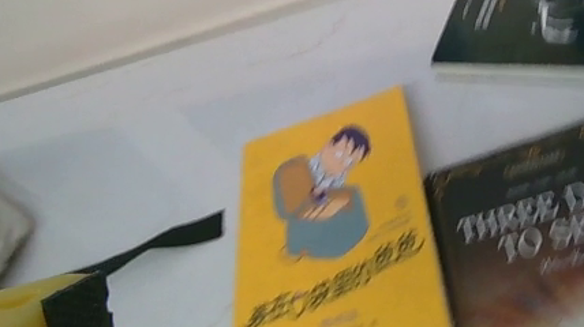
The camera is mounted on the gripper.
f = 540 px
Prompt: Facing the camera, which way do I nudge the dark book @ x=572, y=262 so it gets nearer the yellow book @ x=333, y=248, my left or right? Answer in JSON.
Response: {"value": "right"}

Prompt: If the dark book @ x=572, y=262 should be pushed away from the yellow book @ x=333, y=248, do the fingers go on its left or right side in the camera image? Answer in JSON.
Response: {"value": "left"}

